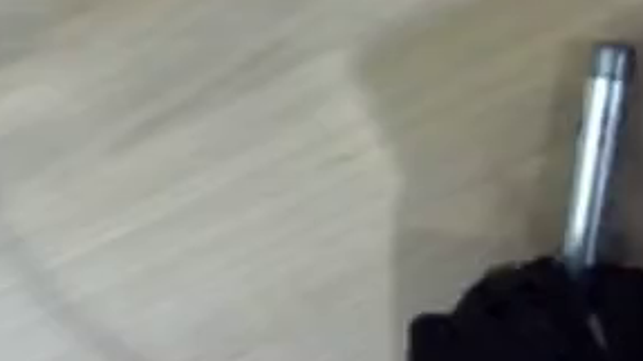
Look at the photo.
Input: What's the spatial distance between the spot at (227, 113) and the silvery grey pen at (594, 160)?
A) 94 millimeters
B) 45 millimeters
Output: A
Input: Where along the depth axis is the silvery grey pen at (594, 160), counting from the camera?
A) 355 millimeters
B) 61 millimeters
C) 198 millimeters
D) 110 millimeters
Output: C
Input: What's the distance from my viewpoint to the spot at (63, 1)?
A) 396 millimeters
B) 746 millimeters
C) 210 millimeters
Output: C
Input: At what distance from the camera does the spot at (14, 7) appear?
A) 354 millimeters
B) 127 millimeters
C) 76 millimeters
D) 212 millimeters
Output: D
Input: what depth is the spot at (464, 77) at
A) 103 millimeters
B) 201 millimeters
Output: B
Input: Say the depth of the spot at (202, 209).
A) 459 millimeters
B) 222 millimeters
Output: B
